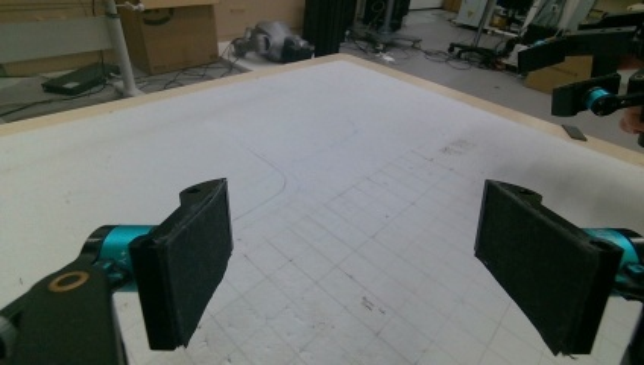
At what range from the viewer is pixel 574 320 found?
0.064m

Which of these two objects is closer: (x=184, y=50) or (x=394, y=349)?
(x=394, y=349)

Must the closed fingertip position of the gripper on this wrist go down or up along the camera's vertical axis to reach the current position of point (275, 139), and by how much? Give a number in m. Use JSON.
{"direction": "up", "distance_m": 0.053}

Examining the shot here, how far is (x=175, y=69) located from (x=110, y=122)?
2.172 meters

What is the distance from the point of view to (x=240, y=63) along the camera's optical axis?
240.9 centimetres

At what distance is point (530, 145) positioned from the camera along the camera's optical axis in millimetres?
395

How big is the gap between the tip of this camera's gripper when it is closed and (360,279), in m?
0.115

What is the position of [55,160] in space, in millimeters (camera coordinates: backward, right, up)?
(-283, -231, 19)

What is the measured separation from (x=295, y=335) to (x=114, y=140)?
26.2 cm

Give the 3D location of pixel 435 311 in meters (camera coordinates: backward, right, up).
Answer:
(-0.200, 0.069, -0.078)

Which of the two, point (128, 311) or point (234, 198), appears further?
point (234, 198)

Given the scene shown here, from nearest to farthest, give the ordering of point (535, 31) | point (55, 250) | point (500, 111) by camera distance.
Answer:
point (55, 250), point (500, 111), point (535, 31)

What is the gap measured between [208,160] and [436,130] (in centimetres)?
26.8

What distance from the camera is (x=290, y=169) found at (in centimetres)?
30.6

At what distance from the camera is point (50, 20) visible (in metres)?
1.440

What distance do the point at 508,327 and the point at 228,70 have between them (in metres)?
2.417

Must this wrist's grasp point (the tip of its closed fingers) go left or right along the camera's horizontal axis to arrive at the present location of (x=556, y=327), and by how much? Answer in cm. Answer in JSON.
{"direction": "right", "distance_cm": 4.0}

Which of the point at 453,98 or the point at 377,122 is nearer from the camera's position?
the point at 377,122

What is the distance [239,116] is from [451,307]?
0.970 feet

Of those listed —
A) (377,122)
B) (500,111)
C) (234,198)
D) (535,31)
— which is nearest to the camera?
(234,198)

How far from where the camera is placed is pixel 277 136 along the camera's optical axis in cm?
35.5

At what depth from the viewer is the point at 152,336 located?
0.223 ft

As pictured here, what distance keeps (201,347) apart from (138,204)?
0.426 feet

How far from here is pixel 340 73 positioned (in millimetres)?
545

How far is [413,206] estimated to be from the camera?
0.279 meters

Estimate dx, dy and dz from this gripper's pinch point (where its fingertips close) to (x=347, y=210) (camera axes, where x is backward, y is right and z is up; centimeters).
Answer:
(-15.3, 1.0, -1.5)

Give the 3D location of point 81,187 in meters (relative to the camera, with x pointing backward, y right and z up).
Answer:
(-0.258, -0.190, -0.004)
